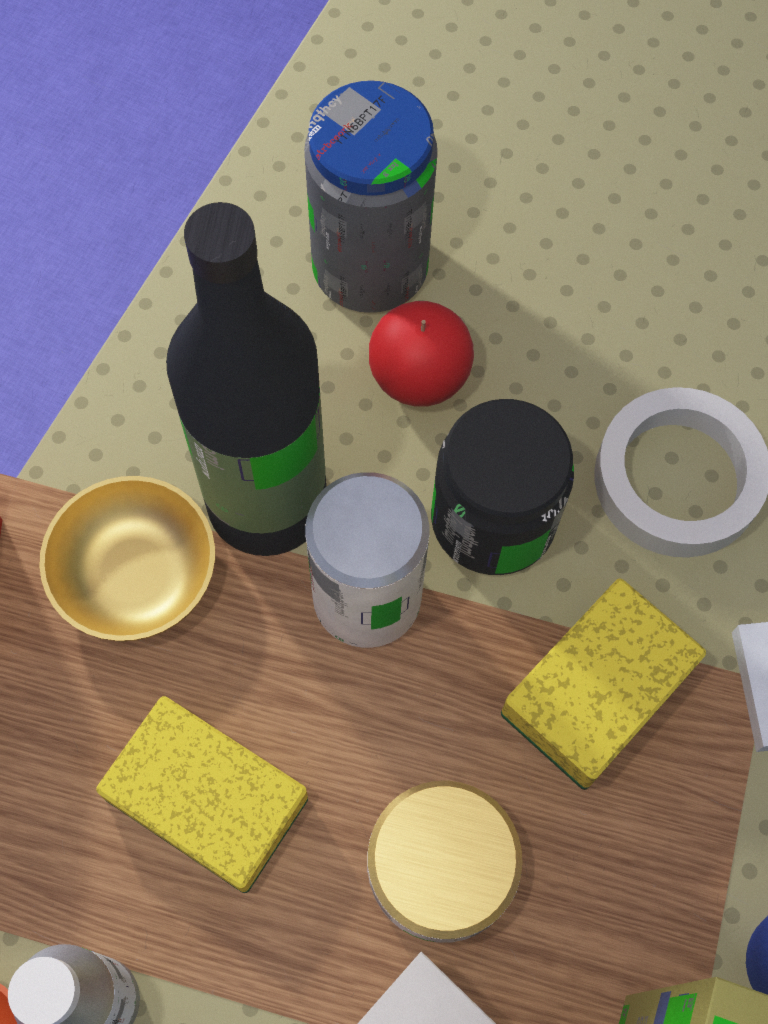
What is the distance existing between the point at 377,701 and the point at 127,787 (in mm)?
154

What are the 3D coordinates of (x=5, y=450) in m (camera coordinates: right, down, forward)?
(-0.425, -0.069, 1.532)

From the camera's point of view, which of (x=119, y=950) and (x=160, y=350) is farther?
(x=160, y=350)

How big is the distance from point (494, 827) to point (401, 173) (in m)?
0.370

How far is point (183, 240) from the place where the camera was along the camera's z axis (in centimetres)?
92.7

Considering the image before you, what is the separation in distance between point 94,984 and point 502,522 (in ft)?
1.048

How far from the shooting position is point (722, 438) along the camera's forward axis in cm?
86.8

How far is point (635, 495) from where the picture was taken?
83.6cm

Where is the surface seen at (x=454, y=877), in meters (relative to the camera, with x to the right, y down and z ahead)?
(0.038, 0.198, 0.740)

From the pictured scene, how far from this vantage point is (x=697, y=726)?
80.8cm

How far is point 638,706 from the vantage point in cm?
77.5

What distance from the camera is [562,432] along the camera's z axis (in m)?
0.770

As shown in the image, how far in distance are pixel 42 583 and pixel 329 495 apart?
19.6cm

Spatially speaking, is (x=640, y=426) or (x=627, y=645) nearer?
(x=627, y=645)

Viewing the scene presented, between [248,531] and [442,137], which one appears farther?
[442,137]

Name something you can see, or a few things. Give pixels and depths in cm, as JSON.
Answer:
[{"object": "jar", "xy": [501, 486], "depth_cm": 75.7}]

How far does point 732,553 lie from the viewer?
849 mm

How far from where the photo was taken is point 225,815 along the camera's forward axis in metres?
0.756
